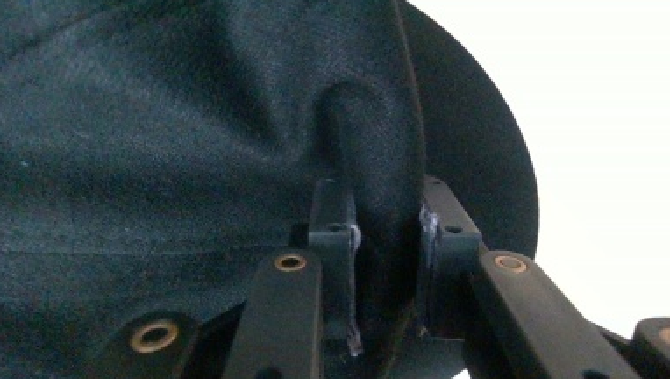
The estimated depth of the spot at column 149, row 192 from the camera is 14.1 cm.
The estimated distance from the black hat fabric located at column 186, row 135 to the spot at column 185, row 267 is 5.0 cm.
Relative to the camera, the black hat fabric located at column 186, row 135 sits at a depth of 13.3 cm.
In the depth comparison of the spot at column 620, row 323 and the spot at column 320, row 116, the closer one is the spot at column 320, row 116.
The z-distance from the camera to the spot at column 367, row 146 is 9.5 cm.
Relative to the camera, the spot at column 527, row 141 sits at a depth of 14.3 cm.
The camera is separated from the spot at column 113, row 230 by 14.4 cm.
